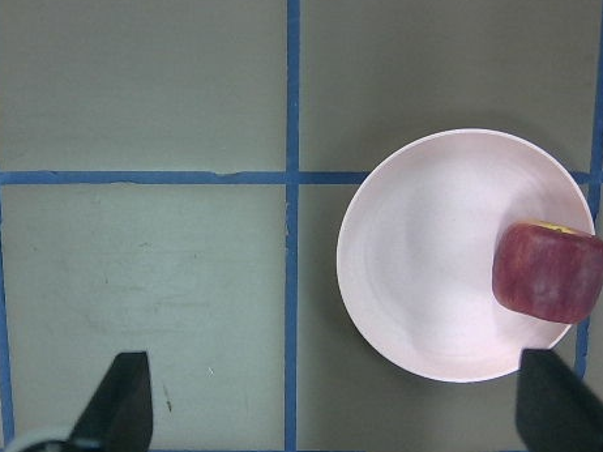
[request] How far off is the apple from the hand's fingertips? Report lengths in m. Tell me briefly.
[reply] Looks like 0.305 meters.
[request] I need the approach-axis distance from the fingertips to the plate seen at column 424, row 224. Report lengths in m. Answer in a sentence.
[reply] I'd say 0.323 meters.
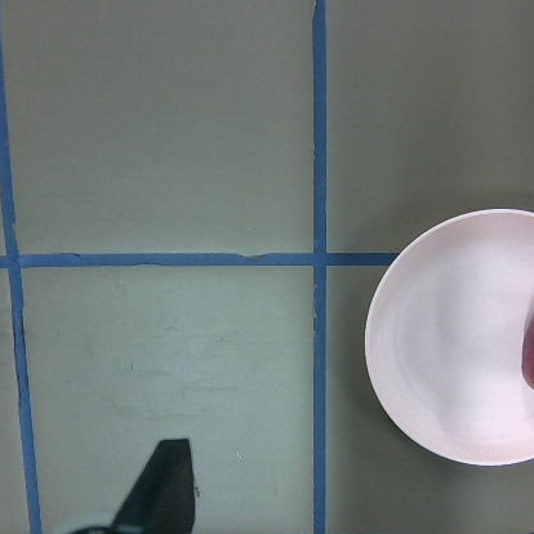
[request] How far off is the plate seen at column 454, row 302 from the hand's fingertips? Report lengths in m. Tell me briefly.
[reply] Looks like 0.324 meters.
